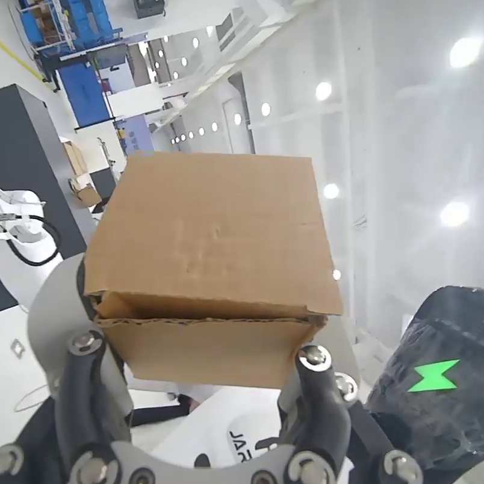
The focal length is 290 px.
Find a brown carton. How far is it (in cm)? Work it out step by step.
Location: (210, 279)
Edges: (85, 266), (332, 272)
Size in the image = √((332 - 85)² + (272 - 266)²) = 247 px
Real size ≈ 7.6 cm
Depth = focal length · real size / size in the image = 290 · 7.6 / 247 = 8.9 cm
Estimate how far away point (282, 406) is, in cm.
9.6
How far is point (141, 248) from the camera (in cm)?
9.3
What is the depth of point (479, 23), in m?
3.123
